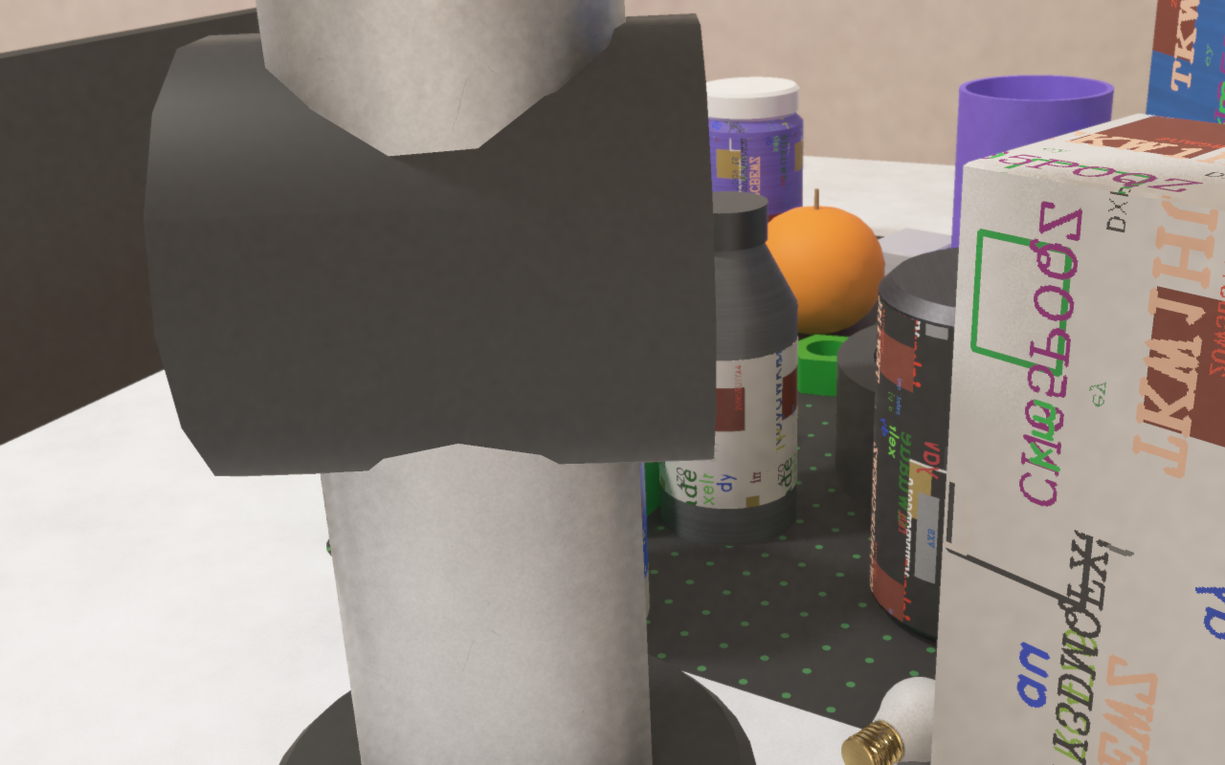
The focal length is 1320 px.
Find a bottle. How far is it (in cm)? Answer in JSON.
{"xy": [747, 394], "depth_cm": 45.1}
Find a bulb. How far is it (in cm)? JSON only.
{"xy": [897, 728], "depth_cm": 34.6}
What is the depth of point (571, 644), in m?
0.268
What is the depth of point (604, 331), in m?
0.225
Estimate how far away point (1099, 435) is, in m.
0.273
